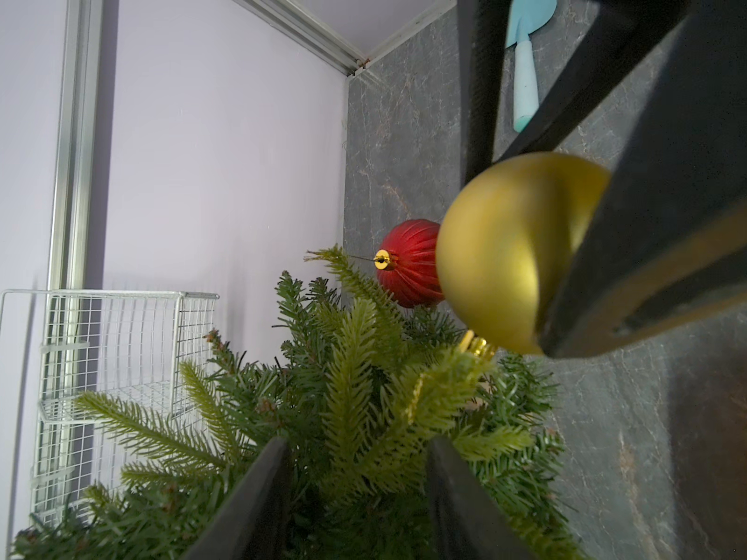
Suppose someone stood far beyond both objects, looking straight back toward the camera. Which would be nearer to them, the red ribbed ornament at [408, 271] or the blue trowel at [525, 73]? The blue trowel
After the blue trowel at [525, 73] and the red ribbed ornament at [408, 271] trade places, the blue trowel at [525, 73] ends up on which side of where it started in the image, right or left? Left
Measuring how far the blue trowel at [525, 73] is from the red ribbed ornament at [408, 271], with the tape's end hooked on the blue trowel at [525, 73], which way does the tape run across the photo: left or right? Left
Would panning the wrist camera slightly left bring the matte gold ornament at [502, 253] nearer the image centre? No
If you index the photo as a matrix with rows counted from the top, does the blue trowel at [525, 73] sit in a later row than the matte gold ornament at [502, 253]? No
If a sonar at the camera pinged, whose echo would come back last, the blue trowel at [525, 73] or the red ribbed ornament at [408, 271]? The blue trowel
